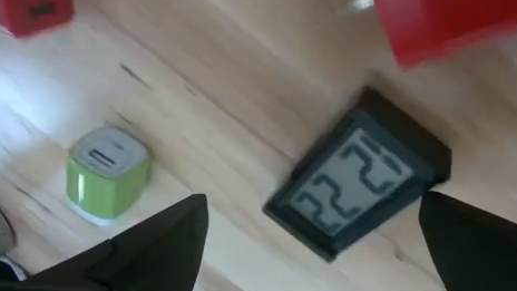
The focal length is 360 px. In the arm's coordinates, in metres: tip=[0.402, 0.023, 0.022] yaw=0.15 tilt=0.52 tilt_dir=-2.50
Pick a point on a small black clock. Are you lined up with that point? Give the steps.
Small black clock: at (377, 161)
Going straight down, the gripper lands at: (339, 178)
Error right in the image ~ 0.012 m
Error up in the image ~ 0.009 m
Image right, in the arm's axes = (cos(yaw), sin(yaw)) = (cos(0.15), sin(0.15)) = (0.989, 0.149)
Image up, in the arm's axes = (-sin(yaw), cos(yaw)) = (-0.149, 0.989)
Move = error right * image right + error up * image up = 0.012 * (0.989, 0.149) + 0.009 * (-0.149, 0.989) = (0.011, 0.011) m
Target = tip + move = (0.402, 0.023) + (0.011, 0.011) = (0.413, 0.034) m
Distance to move = sqrt(0.011**2 + 0.011**2) = 0.016 m
Lined up (within 0.02 m)? 0.016 < 0.02, so yes
